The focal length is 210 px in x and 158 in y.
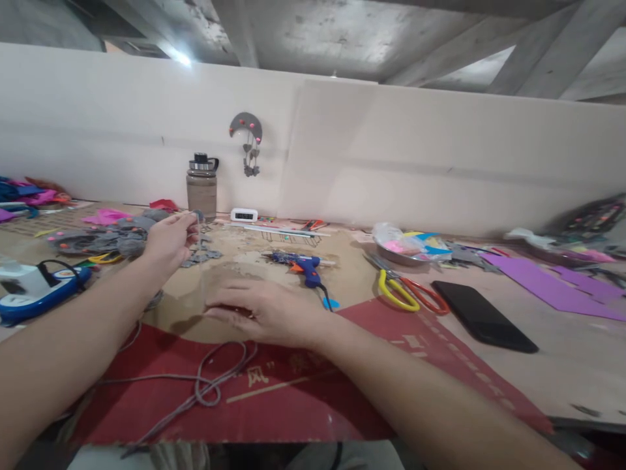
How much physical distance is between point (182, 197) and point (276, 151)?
374 mm

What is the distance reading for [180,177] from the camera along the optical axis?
0.593 m

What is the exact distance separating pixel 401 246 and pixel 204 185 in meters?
0.562

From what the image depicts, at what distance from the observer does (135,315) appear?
19.9 cm

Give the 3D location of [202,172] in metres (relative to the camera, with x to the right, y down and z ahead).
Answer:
(-0.301, -0.226, 0.508)

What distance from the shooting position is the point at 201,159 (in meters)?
0.491

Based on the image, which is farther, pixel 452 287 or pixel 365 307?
pixel 452 287

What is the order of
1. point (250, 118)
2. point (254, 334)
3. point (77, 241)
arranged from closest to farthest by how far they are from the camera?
point (254, 334) → point (77, 241) → point (250, 118)

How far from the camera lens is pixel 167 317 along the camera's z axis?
0.245 metres

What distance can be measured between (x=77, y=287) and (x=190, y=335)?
0.681 feet

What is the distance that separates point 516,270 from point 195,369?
81.2 centimetres

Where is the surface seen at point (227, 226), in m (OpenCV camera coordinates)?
(-0.250, -0.033, 0.565)

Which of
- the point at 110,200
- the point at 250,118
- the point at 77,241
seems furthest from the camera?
the point at 110,200

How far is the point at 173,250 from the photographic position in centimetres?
25.0

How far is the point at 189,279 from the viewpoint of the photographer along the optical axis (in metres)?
0.321

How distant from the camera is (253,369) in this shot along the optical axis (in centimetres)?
21.7

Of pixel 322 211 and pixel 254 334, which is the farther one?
pixel 322 211

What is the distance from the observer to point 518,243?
0.968 meters

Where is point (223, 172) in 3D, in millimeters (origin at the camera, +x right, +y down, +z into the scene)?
(-275, -255, 587)

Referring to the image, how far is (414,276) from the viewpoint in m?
0.533

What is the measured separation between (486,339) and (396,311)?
0.422 feet

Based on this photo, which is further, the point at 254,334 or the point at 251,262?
the point at 251,262

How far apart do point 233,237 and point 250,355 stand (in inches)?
14.14
